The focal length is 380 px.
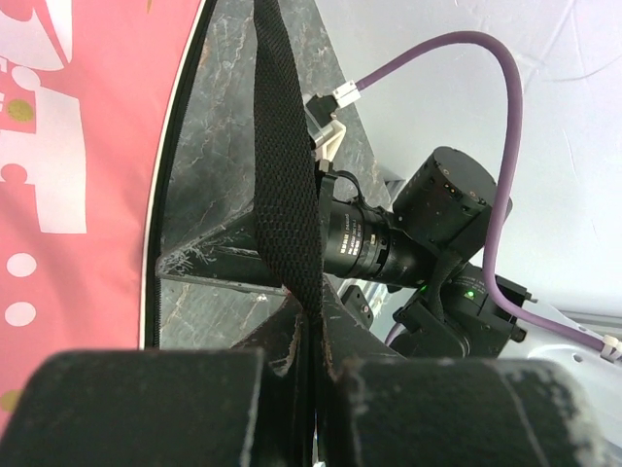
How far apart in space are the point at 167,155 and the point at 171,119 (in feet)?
0.09

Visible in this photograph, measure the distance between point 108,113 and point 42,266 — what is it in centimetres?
10.8

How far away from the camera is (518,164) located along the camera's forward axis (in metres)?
0.50

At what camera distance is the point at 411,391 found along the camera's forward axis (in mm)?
32

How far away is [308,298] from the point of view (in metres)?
0.11

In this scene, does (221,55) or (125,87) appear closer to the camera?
(125,87)

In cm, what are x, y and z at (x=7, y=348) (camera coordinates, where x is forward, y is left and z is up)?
(21.5, 17.7, -6.5)

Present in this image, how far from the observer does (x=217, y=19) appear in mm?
326

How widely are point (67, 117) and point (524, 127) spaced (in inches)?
18.65

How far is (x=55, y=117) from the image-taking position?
233mm

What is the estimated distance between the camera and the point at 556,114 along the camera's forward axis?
1.429ft

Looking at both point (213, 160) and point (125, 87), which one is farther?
point (213, 160)

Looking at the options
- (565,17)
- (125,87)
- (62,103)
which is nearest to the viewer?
(62,103)

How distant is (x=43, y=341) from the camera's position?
9.00 inches

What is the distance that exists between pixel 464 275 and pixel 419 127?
0.29 meters

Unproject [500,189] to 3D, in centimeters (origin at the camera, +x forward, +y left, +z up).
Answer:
(23.7, -11.5, 2.9)

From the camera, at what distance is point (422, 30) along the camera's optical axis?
1.433 ft

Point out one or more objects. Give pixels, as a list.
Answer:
- strap (287,175)
